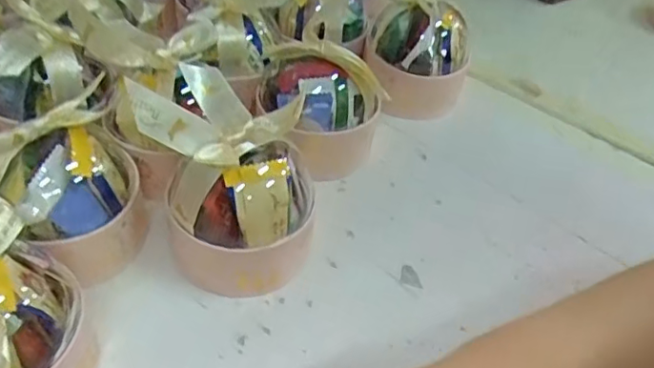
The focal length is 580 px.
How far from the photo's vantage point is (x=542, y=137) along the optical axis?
458 mm

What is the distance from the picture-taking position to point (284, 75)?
39.2cm

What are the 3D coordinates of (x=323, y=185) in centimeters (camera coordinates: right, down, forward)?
(-0.2, 0.1, 39.6)

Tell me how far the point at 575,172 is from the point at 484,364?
245mm

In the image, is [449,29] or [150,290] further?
[449,29]

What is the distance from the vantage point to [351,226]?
1.216 ft

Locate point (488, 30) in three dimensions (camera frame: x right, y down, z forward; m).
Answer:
(0.162, -0.153, 0.581)

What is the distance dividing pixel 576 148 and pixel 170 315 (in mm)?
330

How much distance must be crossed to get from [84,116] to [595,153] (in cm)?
36.8

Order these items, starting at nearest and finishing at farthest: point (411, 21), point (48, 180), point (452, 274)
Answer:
point (48, 180), point (452, 274), point (411, 21)

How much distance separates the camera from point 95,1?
406 mm

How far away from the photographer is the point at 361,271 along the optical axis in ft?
1.141

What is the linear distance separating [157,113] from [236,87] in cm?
14.2

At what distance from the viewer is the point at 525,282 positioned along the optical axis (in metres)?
0.356

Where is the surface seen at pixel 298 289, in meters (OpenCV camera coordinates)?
(-0.016, 0.060, 0.331)

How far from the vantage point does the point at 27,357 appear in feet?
0.815

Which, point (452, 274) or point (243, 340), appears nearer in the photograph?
point (243, 340)

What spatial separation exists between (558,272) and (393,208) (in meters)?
0.111

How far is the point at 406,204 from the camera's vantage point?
39.1cm

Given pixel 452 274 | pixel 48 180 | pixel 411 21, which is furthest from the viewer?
pixel 411 21

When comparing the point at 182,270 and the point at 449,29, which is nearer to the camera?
the point at 182,270

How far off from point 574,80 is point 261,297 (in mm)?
373

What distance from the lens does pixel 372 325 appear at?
12.63 inches
